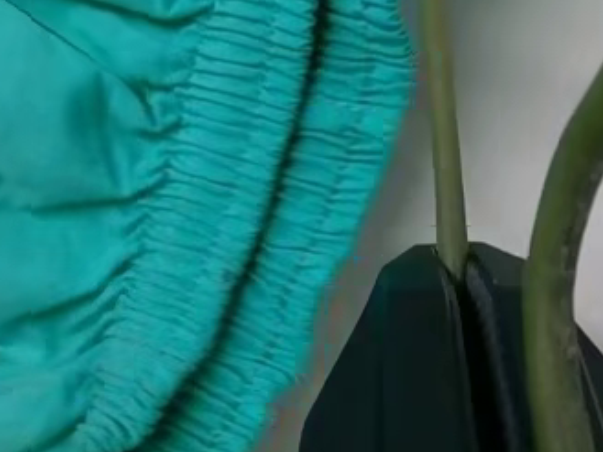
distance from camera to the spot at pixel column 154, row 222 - 0.12 meters.
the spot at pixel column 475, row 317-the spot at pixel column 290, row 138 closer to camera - The spot at pixel column 475, row 317.
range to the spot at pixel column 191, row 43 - 0.12 meters.
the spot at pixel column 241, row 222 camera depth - 0.12 meters.
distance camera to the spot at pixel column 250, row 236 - 0.12 meters.
